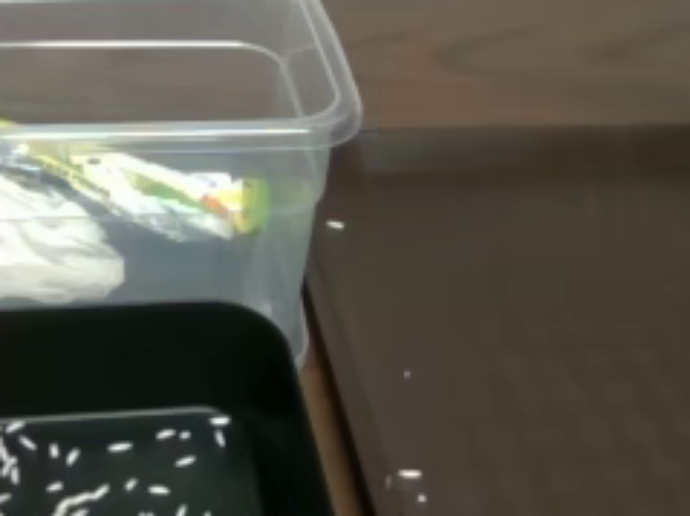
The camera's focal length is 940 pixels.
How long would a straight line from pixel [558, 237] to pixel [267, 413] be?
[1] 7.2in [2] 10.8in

[1]

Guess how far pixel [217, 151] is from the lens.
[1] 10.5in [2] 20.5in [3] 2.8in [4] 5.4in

[1]

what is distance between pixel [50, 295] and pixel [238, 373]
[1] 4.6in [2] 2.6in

[2]

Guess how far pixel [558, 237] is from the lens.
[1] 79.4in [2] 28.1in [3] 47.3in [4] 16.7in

[4]

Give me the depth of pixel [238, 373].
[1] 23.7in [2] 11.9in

[2]

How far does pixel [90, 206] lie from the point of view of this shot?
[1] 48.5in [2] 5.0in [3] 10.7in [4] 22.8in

[3]

